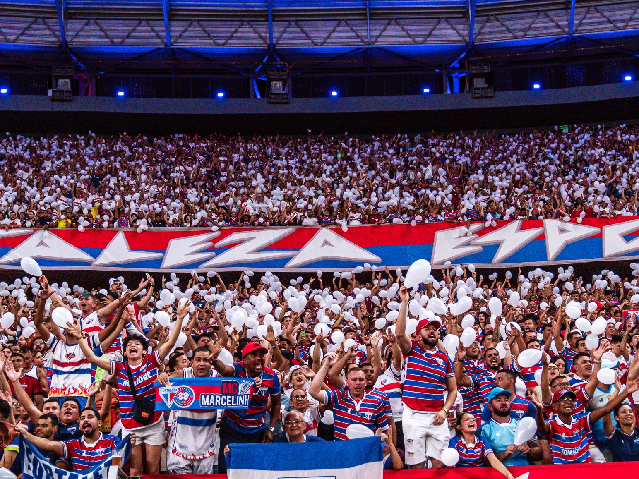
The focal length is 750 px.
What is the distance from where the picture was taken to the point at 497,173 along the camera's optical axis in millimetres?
20238

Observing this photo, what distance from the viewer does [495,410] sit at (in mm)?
6385

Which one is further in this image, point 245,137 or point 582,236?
point 245,137

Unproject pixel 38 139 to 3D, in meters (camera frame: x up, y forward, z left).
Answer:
(3.20, 24.13, 8.98)

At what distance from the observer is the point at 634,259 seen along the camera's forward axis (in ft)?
53.9

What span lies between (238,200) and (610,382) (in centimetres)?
1336

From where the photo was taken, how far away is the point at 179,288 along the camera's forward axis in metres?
17.1

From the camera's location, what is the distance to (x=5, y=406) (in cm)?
602

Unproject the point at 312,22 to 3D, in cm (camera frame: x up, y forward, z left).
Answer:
(658, 2291, 22)

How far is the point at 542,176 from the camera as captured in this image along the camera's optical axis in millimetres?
19733

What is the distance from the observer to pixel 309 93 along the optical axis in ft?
84.6

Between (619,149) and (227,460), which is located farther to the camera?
(619,149)

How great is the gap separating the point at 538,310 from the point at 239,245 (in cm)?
709

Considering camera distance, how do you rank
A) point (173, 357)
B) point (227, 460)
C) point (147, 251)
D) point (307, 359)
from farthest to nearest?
point (147, 251)
point (307, 359)
point (173, 357)
point (227, 460)

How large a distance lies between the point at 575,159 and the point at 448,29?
5.54 m

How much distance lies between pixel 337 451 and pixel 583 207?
44.4 feet

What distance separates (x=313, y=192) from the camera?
746 inches

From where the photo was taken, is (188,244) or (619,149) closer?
(188,244)

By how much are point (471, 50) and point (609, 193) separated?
702 cm

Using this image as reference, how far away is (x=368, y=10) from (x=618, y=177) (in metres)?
8.52

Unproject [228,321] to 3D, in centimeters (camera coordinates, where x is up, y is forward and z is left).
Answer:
(-114, 1052, 127)

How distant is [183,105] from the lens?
78.3 ft

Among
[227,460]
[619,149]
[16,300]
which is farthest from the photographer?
[619,149]
